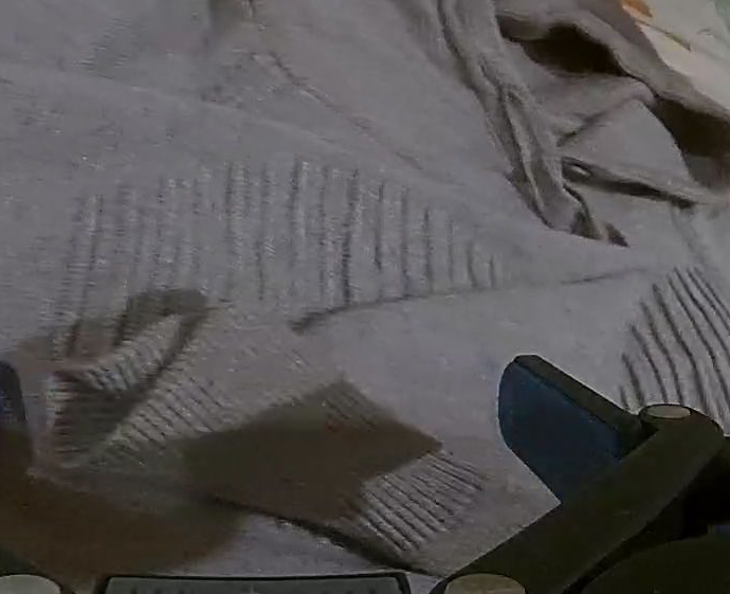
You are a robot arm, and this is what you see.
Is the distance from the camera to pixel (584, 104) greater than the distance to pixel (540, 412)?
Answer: Yes
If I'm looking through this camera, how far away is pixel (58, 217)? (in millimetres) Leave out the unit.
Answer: 163
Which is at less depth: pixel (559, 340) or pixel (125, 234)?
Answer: pixel (125, 234)
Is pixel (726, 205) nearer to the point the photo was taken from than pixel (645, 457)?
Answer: No
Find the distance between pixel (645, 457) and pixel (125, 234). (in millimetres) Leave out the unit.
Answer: 123
